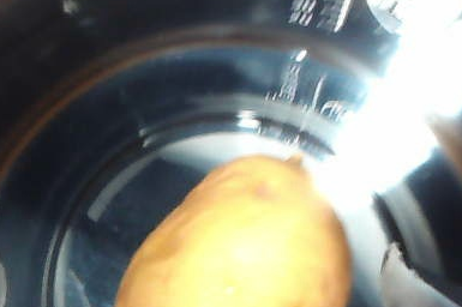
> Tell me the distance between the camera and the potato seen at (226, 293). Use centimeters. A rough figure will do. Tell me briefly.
The potato seen at (226, 293) sits about 13 centimetres away.
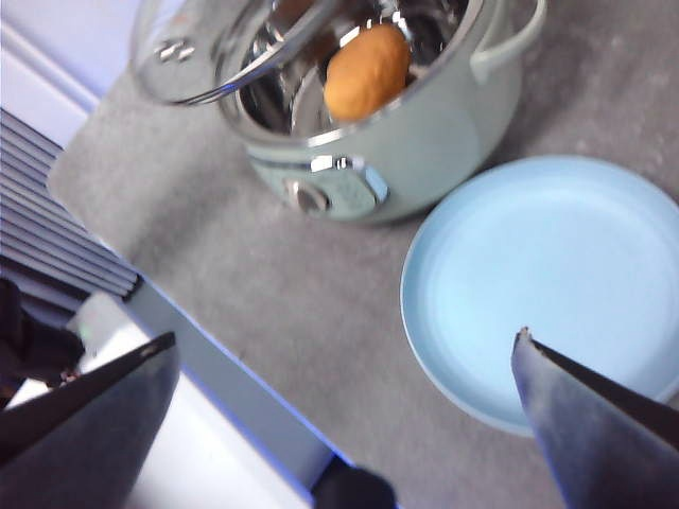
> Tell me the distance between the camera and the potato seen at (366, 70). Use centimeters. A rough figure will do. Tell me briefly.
The potato seen at (366, 70) sits about 39 centimetres away.
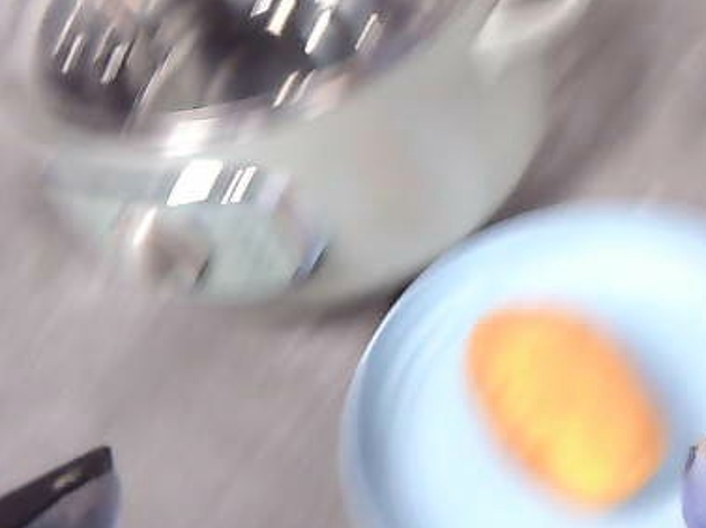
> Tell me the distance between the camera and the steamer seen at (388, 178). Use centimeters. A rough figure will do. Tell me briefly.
The steamer sits about 34 centimetres away.
